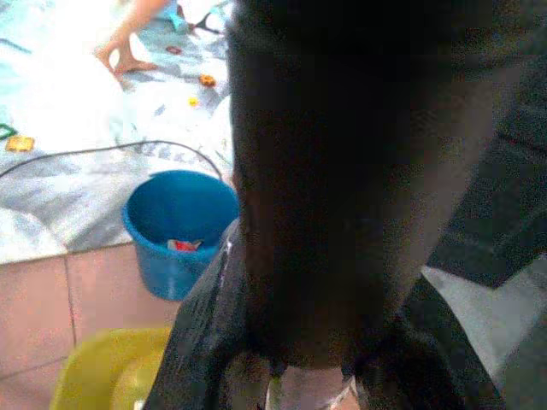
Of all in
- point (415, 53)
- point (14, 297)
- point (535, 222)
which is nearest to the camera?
point (415, 53)

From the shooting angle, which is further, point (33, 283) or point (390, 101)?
point (33, 283)

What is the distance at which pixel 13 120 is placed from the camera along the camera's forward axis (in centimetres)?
118.5

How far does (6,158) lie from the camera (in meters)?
1.059

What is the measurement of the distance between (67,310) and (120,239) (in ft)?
0.724

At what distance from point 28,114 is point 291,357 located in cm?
149.4

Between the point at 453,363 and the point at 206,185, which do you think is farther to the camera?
the point at 206,185

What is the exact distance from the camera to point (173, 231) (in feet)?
3.114

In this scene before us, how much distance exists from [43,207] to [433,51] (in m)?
1.140

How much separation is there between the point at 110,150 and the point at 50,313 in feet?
1.961

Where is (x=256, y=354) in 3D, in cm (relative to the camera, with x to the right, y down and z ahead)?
(-0.3, 2.7, 6.2)

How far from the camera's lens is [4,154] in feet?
3.503

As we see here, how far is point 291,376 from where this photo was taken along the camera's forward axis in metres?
0.069

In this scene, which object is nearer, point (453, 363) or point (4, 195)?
point (453, 363)

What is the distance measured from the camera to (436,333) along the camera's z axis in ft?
0.196

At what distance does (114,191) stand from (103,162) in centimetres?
14.7

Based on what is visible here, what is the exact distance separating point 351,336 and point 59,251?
1013mm

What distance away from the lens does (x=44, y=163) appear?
108.3 cm

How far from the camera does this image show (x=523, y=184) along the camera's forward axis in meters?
0.929

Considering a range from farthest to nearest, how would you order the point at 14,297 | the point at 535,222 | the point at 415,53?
the point at 535,222 > the point at 14,297 > the point at 415,53

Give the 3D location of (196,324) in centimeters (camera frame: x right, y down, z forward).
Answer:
(-1.3, 2.1, 5.9)

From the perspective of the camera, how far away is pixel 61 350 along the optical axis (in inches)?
29.66

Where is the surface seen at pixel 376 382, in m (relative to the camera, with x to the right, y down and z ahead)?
(0.020, 0.034, 0.064)
